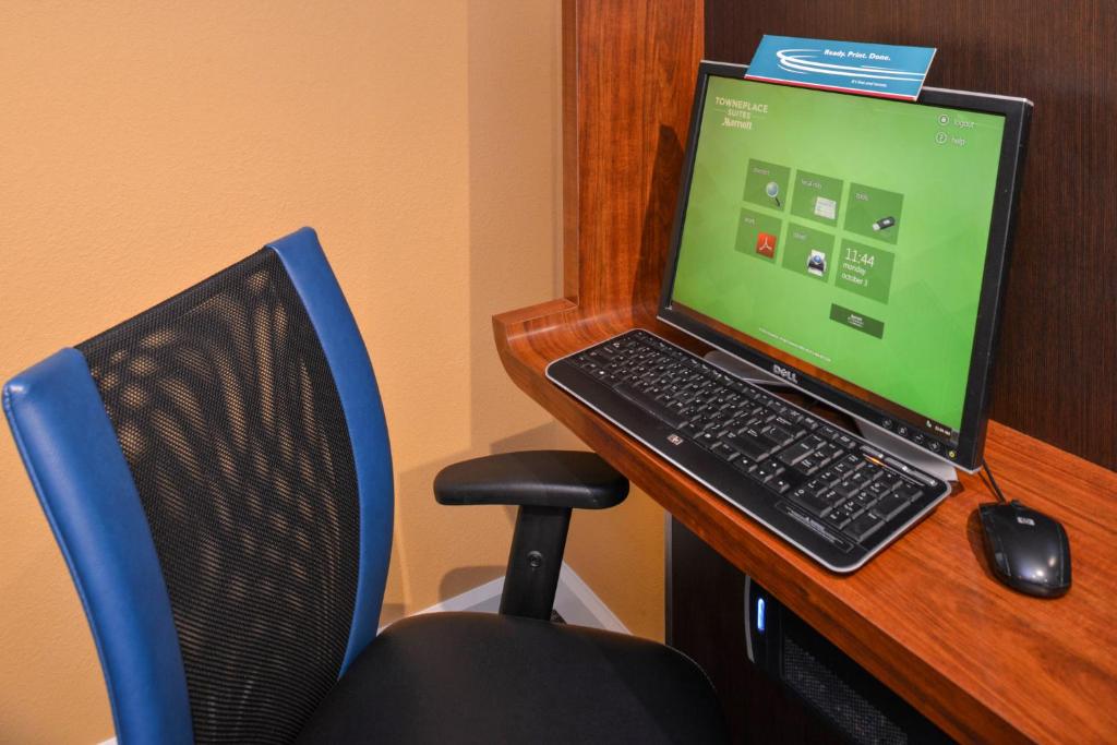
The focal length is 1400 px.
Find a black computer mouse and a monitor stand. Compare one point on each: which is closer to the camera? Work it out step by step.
Black computer mouse: at (1025, 549), depth ~ 124.3 cm
Monitor stand: at (857, 423), depth ~ 150.8 cm
Compare the depths: 124.3 < 150.8
Answer: black computer mouse
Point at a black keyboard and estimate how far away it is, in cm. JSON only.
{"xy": [752, 447], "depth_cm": 141.5}
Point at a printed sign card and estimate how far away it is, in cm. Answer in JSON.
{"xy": [843, 64], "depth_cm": 146.9}
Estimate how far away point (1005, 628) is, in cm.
120.1
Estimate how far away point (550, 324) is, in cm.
175.0
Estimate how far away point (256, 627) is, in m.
1.344
